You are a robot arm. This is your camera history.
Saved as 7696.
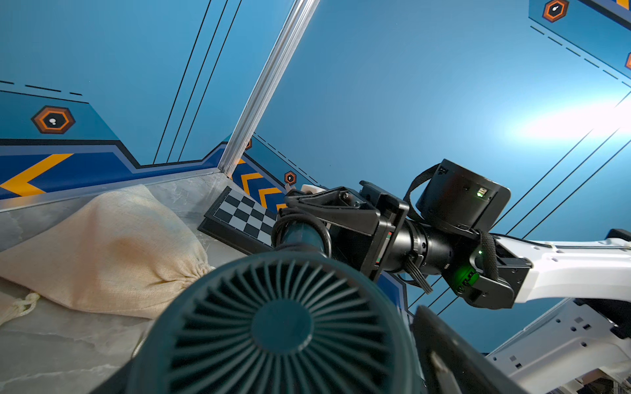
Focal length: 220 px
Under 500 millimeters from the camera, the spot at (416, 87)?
No.
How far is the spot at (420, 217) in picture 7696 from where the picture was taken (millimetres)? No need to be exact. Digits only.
255
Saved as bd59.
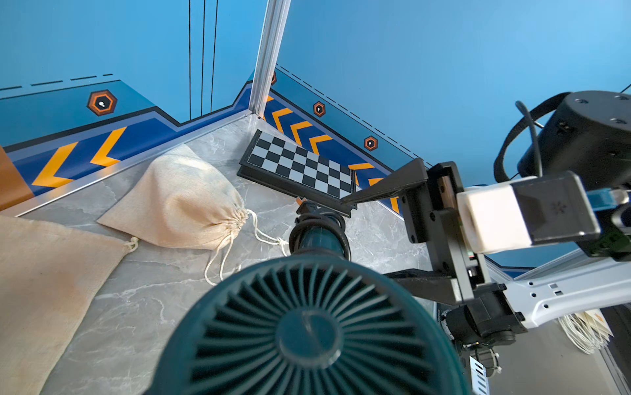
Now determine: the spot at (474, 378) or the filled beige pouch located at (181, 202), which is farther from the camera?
spot at (474, 378)
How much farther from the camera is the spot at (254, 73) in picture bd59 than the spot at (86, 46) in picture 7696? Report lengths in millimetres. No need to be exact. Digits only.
413
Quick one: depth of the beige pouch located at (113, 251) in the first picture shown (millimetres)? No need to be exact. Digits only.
273
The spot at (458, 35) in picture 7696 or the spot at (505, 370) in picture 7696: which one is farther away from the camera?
spot at (458, 35) in picture 7696
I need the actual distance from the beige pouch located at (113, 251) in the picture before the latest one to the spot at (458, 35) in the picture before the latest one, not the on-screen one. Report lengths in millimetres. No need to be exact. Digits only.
800
